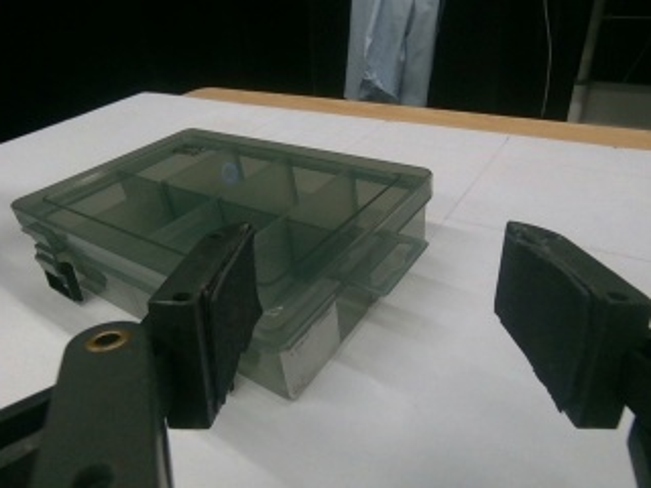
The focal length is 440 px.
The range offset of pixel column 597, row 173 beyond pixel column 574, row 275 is 228 millimeters.
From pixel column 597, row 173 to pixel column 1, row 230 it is 432 millimeters.
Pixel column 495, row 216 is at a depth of 273 millimeters.
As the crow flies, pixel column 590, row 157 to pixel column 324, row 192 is 221 millimeters.
